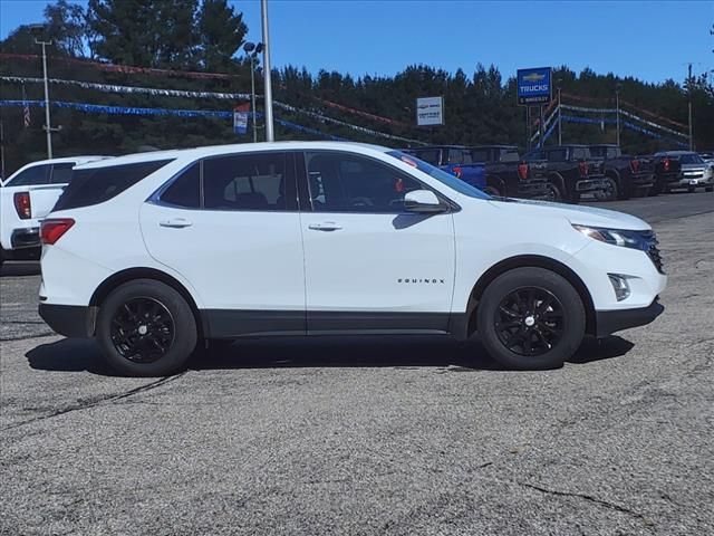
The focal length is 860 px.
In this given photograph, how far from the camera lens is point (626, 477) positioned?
13.9 ft

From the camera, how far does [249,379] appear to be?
6.71 metres

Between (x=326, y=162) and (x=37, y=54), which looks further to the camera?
(x=37, y=54)

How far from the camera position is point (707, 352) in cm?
673

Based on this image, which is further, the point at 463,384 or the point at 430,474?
the point at 463,384

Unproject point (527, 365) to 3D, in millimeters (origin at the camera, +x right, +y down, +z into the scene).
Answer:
(1263, 725, 6406)

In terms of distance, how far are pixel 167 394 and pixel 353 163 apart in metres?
2.22

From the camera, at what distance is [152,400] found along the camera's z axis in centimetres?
617

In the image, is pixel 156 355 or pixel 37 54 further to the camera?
pixel 37 54

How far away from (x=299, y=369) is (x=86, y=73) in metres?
48.9

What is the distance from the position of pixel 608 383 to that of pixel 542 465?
1.72 meters

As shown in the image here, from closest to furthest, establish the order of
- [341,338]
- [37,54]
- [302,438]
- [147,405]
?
[302,438] < [147,405] < [341,338] < [37,54]

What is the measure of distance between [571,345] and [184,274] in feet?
9.77

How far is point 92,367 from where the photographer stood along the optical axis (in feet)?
24.4

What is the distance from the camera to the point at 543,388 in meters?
5.95

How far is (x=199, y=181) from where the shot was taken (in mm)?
6816

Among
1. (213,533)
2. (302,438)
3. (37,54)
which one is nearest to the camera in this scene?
(213,533)

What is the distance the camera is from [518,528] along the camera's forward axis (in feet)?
12.3

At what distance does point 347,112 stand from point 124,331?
50.9 m

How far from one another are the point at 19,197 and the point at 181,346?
8.77 m

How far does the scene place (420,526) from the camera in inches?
150

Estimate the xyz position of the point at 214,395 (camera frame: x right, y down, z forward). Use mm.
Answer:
(-1023, 919, 6207)

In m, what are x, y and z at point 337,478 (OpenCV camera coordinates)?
(-0.10, 1.08, 4.42)
